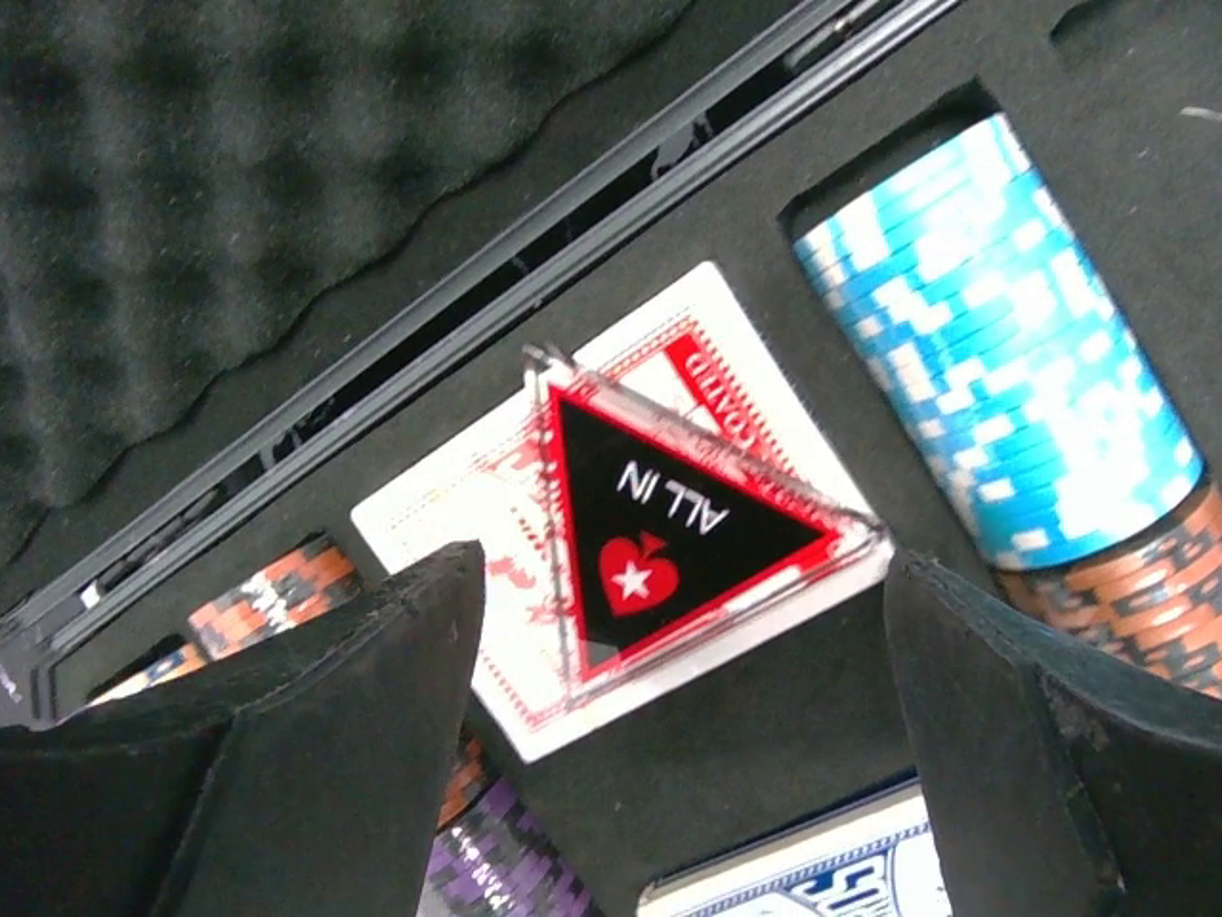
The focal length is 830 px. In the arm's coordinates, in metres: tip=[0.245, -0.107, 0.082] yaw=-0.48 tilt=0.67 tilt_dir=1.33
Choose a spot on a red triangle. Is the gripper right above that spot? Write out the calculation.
Red triangle: pixel (692, 516)
Where the gripper would land: (680, 564)
Error right in the image ≈ 0.002 m
Error up in the image ≈ 0.009 m
Image right, in the arm's axes = (cos(yaw), sin(yaw)) = (cos(-0.48), sin(-0.48)) = (0.887, -0.462)
Image up, in the arm's axes = (-sin(yaw), cos(yaw)) = (0.462, 0.887)
Move = error right × image right + error up × image up = 0.002 × (0.887, -0.462) + 0.009 × (0.462, 0.887) = (0.006, 0.007) m
New position = tip + move = (0.245, -0.107) + (0.006, 0.007) = (0.251, -0.100) m
Distance to move = √(0.006² + 0.007²) = 0.009 m
Lined up (within 0.02 m)? 0.009 < 0.02, so yes
